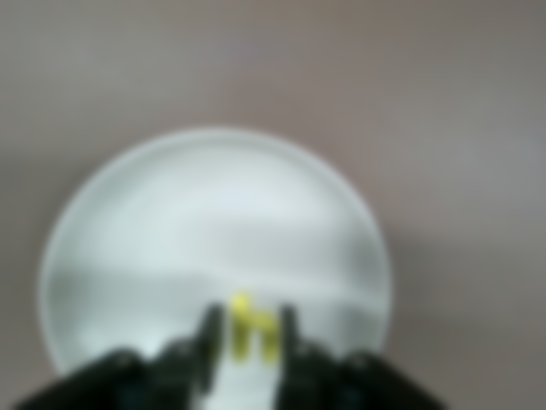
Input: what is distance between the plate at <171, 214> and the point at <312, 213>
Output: 3.3 inches
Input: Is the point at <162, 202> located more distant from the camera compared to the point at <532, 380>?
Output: no
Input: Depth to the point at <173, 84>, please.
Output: 7.6 inches
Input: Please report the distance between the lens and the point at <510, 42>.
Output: 8.1 inches
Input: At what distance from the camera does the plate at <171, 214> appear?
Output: 7.7 inches
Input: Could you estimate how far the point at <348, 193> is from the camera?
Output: 7.3 inches
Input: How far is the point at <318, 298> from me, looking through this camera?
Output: 8.3 inches
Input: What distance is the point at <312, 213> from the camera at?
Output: 7.9 inches
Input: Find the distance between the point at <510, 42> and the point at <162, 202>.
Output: 9.4 inches
